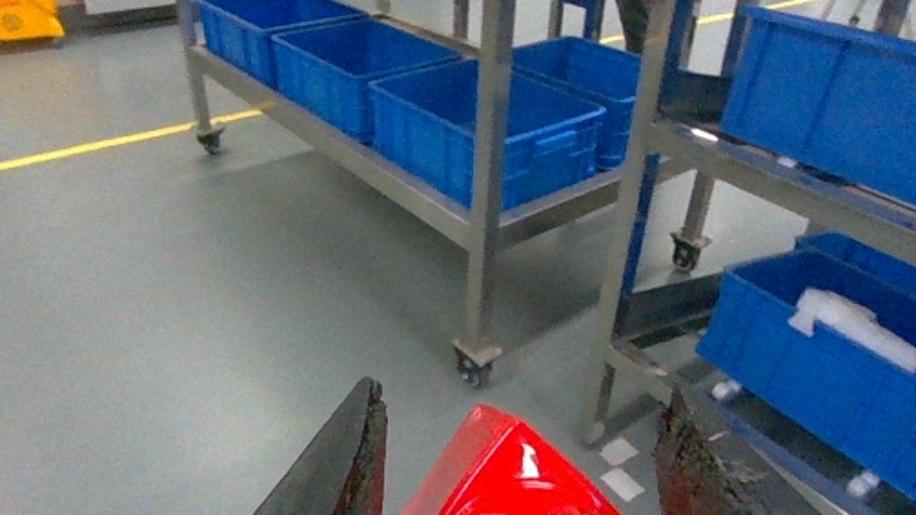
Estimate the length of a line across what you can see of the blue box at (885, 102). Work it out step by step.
Real size ≈ 17.5 cm
Opposite edges: (865, 184), (901, 40)
Size in pixels = √((901 − 865)² + (184 − 40)²) = 148 px
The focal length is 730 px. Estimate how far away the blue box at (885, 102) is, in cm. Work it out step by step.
Distance from the camera = focal length × real size / size in pixels = 730 × 17.5 / 148 = 86.3 cm
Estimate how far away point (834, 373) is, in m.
1.085
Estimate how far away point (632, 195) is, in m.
1.151
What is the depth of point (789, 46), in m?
0.955
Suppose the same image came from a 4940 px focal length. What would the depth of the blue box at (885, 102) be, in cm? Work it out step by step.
Distance from the camera = focal length × real size / size in pixels = 4940 × 17.5 / 148 = 584.1 cm
